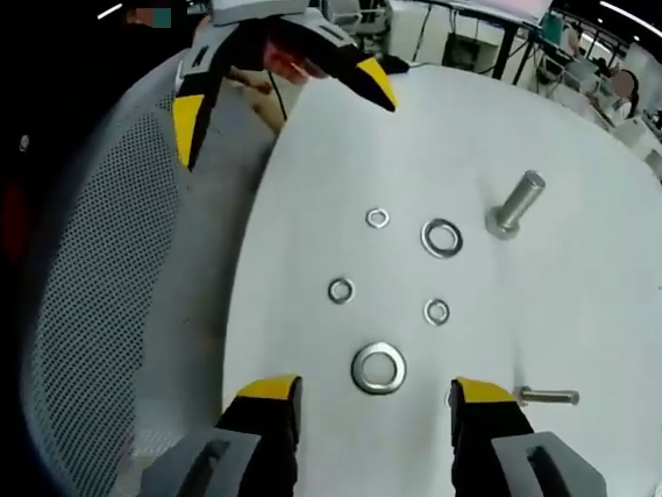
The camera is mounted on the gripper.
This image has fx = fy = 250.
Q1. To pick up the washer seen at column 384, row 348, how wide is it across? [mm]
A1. 36

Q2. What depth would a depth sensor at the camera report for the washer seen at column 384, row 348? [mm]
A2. 160

